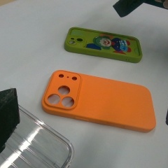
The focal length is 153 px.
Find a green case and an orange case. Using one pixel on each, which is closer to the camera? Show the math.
Green case: at (103, 45), depth ≈ 30.2 cm
Orange case: at (99, 101), depth ≈ 21.0 cm
Comparison: 21.0 < 30.2
Closer to the camera: orange case
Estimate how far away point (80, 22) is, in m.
0.373
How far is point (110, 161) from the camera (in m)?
0.172
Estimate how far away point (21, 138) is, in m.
0.177
